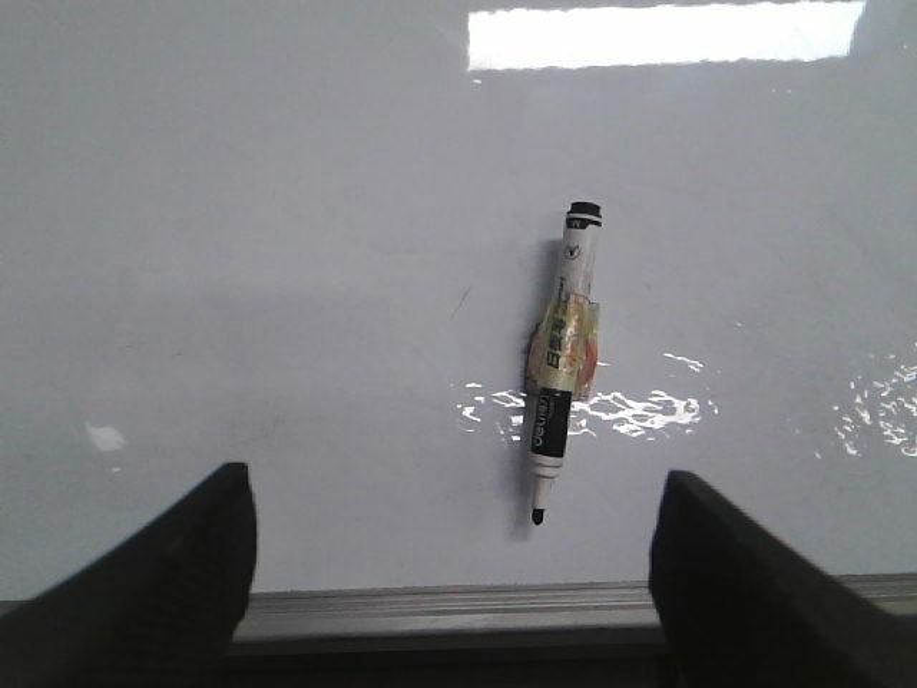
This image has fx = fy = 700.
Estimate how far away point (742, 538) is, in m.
0.09
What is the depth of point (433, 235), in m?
0.32
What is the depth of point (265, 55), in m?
0.32
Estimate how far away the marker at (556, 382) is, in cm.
29.2
